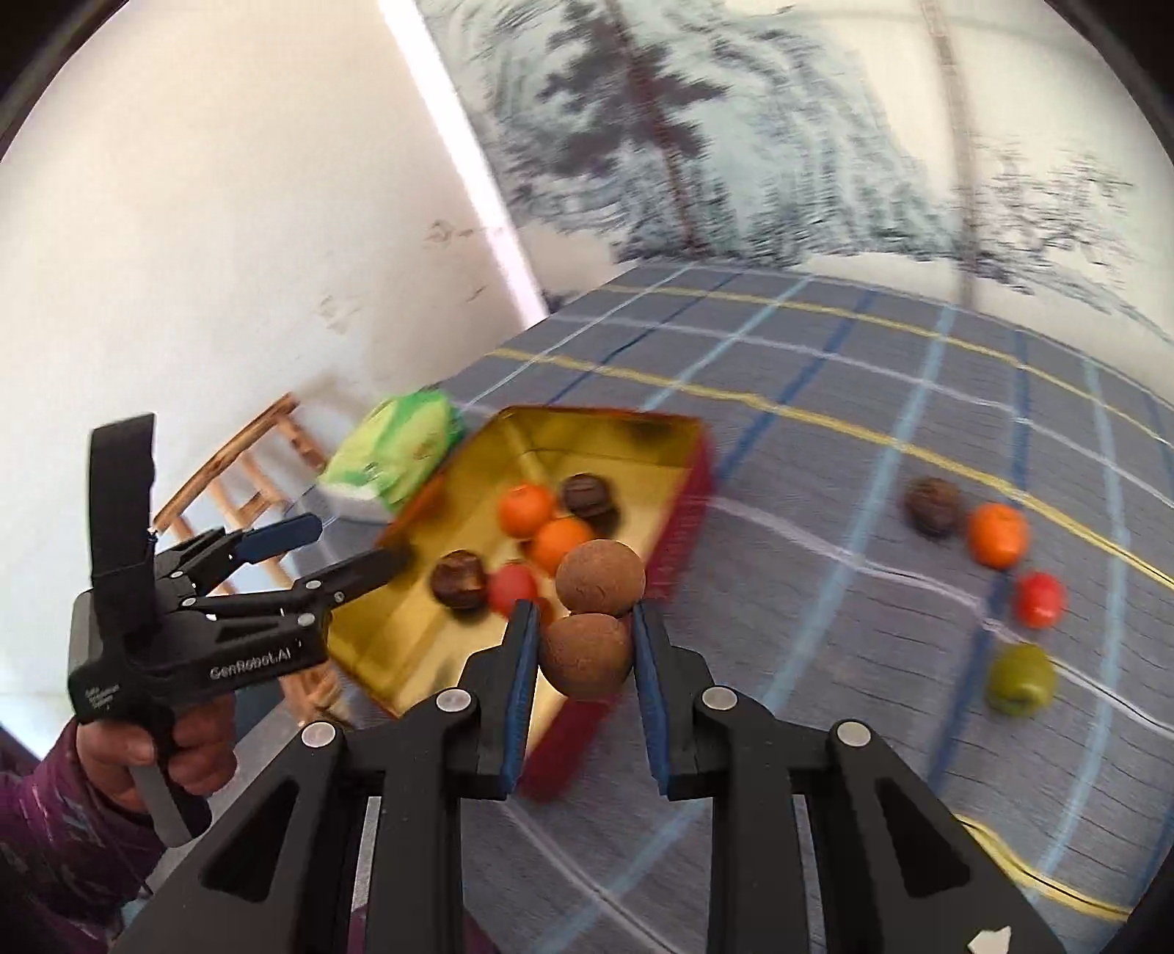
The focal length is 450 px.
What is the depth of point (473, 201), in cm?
95.4
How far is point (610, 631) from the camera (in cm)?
11.1
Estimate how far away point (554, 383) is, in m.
0.475
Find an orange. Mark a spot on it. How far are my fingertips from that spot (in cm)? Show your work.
Where the fingertips would meet: pixel (587, 623), depth ≈ 12.9 cm
Orange: pixel (527, 505), depth ≈ 29.2 cm
Forward = object depth - fingertip depth = 29.2 - 12.9 = 16.3 cm
Right of the fingertips ≈ -3.8 cm
Down from the fingertips ≈ -3.2 cm
Straight-line distance = sqrt(forward^2 + right^2 + down^2) = sqrt(16.3^2 + (-3.8)^2 + (-3.2)^2) = 17.0 cm
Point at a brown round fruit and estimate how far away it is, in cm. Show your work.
Position in the image: (601, 574)
Opposite edges: (556, 573), (645, 580)
Apparent size = sqrt((645 - 556)^2 + (580 - 573)^2) = 89 px
True size ≈ 2.6 cm
Distance from the camera = focal length * true size / apparent size = 450 * 2.6 / 89 = 13.1 cm
